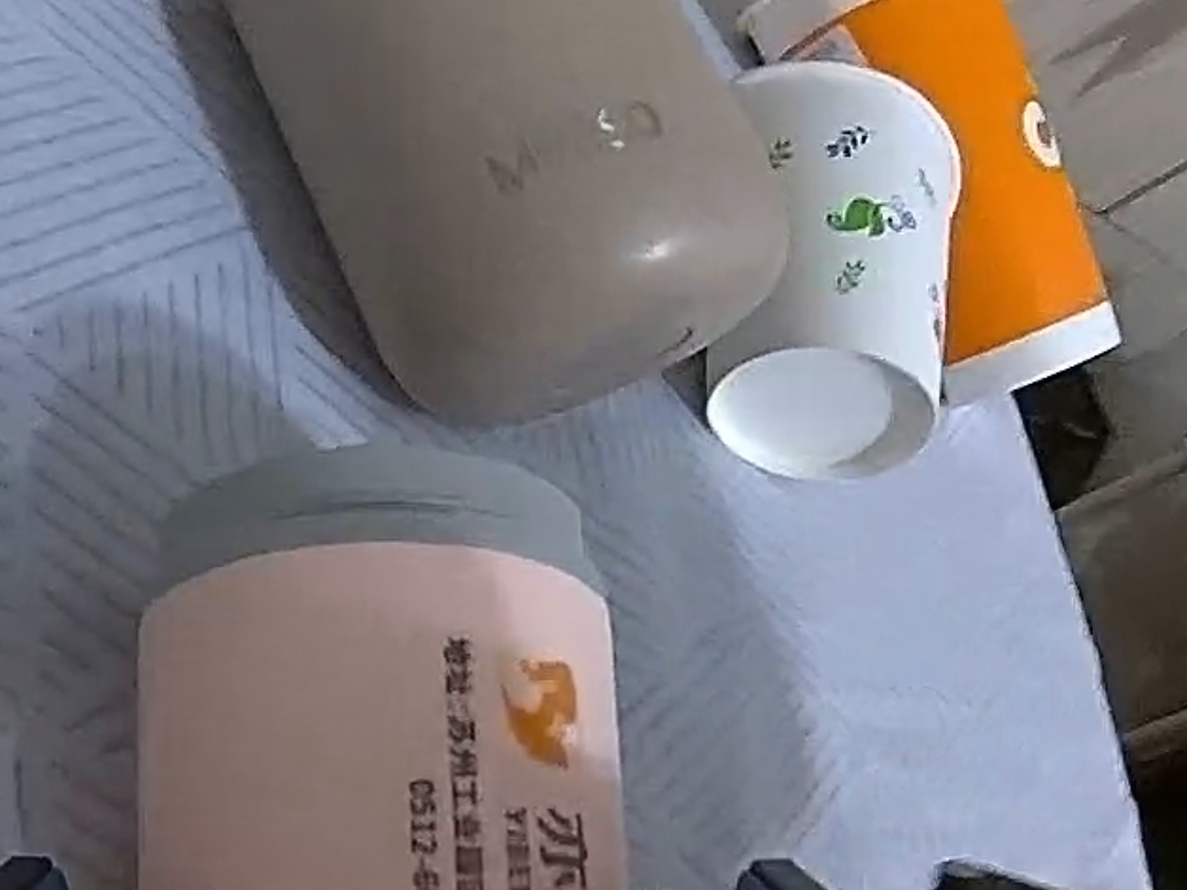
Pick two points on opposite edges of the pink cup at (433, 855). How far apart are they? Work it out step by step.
True span ≈ 5.3 cm
Edges: (136, 861), (625, 852)
Span in pixels = sqrt((625 - 136)^2 + (861 - 852)^2) = 489 px
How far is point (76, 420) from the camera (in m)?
0.209
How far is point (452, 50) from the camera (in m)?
0.211
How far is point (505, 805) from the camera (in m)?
0.143
